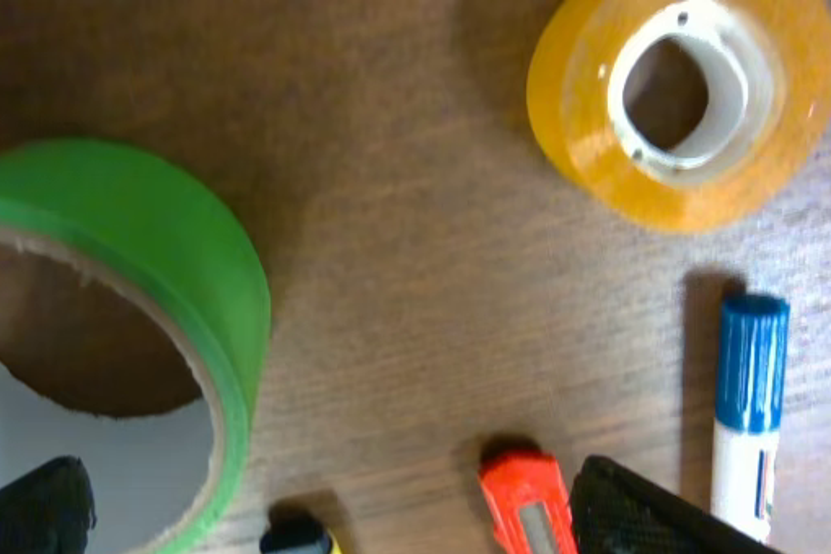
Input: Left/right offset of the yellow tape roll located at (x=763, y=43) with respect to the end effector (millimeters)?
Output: 83 mm to the right.
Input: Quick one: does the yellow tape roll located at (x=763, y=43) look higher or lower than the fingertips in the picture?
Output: Higher.
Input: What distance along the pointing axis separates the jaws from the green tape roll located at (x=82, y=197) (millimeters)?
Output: 17 mm.
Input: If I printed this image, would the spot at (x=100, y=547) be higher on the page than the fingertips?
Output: No.
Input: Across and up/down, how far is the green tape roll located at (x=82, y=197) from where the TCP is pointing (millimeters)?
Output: 43 mm to the left, 47 mm up.
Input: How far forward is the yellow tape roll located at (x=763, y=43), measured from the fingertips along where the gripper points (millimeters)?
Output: 42 mm.
